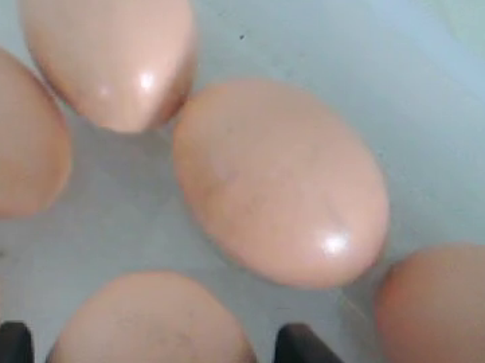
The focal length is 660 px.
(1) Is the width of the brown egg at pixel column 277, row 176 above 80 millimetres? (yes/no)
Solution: No.
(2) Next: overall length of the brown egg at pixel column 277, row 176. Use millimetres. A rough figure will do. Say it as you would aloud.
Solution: Fifty-eight millimetres.
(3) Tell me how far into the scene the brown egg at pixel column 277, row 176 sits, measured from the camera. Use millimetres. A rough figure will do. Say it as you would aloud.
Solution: One hundred forty-nine millimetres.
